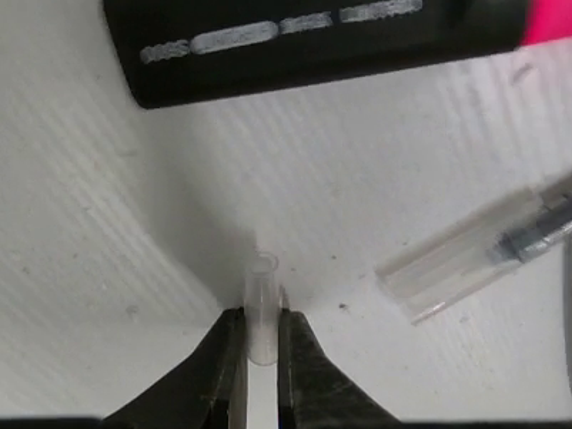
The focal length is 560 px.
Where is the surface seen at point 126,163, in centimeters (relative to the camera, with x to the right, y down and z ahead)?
(-3.4, -1.1, 12.1)

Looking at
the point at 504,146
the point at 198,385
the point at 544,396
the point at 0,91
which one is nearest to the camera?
the point at 198,385

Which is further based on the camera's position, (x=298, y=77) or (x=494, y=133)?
(x=494, y=133)

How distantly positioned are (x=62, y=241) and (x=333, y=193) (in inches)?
2.52

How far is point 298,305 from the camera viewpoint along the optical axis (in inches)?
5.89

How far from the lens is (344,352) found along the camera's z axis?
6.37 inches

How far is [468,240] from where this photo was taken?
0.14 metres

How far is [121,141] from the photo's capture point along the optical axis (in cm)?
11.8

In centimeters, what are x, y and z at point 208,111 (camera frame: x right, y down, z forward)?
(-1.6, -2.1, 11.7)

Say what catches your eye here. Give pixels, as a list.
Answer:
- thin clear stick [261, 282]

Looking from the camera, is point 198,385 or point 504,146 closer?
point 198,385

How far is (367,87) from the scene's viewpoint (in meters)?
0.12

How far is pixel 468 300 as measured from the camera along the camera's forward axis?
15.5 centimetres

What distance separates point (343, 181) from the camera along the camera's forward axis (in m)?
0.13

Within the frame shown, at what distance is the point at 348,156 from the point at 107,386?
0.10 meters

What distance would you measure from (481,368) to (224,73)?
0.416 feet

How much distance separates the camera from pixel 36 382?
15.3 cm
